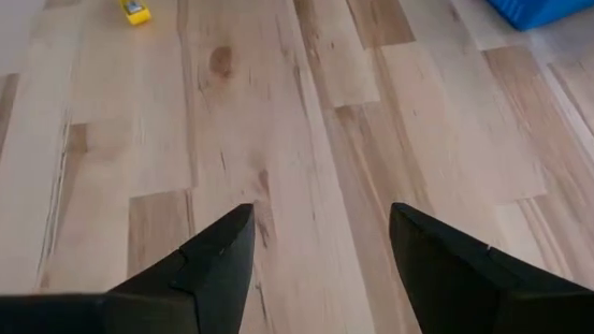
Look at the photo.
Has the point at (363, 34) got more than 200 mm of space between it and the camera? yes
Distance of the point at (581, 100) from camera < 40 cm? yes
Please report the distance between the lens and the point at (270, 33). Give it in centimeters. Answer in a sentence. The camera sees the point at (270, 33) at a depth of 27.8 cm.
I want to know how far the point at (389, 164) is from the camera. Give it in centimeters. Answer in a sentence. Along the camera's viewing axis, the point at (389, 164) is 22.8 cm out.
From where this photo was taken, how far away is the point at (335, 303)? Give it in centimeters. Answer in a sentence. Seen from the camera, the point at (335, 303) lies at a depth of 19.4 cm.
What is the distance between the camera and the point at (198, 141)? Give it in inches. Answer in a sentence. The distance between the lens and the point at (198, 141) is 9.4 in.
